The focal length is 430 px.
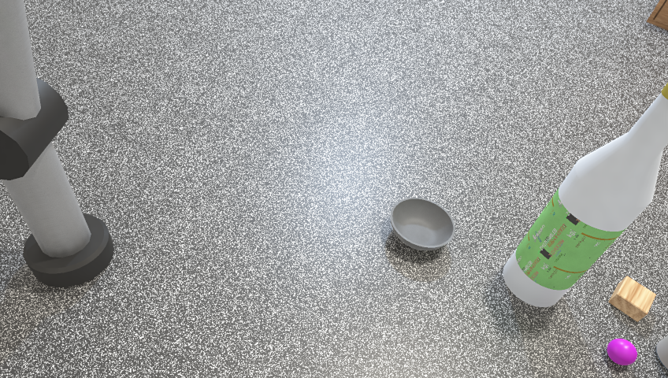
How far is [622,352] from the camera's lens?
480mm

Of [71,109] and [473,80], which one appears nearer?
[71,109]

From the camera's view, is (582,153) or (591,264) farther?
(582,153)

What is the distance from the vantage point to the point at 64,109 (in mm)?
392

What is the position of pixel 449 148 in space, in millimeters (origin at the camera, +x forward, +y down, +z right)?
(752, -71, 203)

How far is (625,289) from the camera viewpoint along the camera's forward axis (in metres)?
0.549

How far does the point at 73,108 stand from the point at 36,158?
39.0 cm

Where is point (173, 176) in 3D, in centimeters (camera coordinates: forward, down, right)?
(61.9, -1.9, -23.2)

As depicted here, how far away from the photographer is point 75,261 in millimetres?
462

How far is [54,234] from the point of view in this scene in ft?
1.437

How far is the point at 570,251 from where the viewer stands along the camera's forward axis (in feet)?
1.527

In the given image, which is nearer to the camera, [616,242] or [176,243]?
[176,243]

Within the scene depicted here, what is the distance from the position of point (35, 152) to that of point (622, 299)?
66.5 centimetres

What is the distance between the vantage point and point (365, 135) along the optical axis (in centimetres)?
74.8

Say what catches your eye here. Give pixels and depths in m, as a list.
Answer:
- block (632,298): 0.540 m
- ball (621,352): 0.480 m
- bowl (422,224): 0.609 m

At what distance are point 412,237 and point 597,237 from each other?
8.70 inches

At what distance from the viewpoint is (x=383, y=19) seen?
1.114m

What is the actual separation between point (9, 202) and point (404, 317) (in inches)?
20.41
